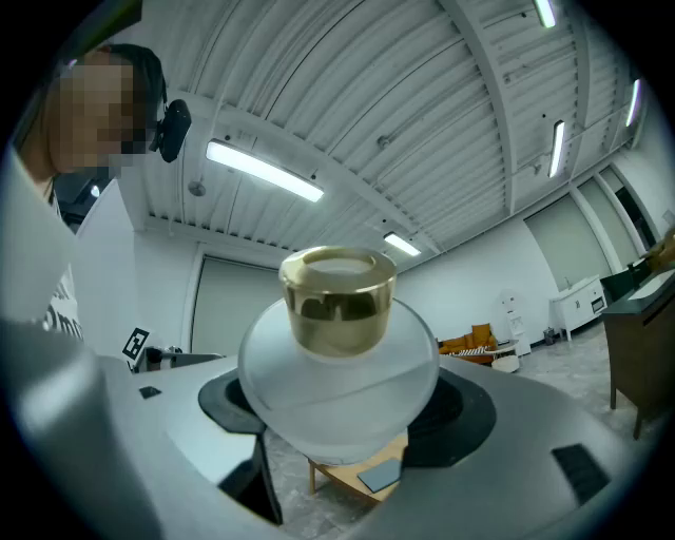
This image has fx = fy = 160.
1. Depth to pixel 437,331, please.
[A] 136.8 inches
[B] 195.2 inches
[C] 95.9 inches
A
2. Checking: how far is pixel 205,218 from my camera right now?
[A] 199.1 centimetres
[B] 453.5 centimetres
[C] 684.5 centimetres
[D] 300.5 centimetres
A
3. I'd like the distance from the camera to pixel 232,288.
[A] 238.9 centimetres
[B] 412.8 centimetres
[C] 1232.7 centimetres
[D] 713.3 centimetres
A
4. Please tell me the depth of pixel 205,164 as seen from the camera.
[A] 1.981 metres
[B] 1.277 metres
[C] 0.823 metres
B
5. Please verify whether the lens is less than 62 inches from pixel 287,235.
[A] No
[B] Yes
A
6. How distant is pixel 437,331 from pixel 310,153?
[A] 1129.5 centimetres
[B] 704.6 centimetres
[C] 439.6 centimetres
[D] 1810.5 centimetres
C
